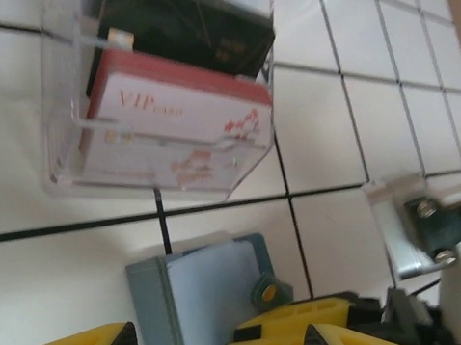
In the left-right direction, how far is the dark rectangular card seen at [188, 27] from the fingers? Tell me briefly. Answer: 1.4 cm left.
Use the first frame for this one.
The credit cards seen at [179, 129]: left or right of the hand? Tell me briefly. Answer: Easy: left.
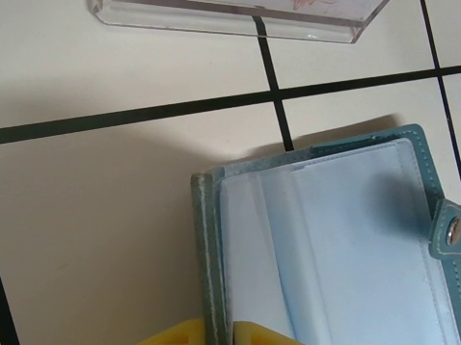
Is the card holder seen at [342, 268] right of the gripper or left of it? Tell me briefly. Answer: Hmm, right.
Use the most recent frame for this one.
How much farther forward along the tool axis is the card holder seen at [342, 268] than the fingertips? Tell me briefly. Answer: Around 4.1 cm to go.
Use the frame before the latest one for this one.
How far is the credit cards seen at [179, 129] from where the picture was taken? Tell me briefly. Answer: Roughly 17.9 cm.
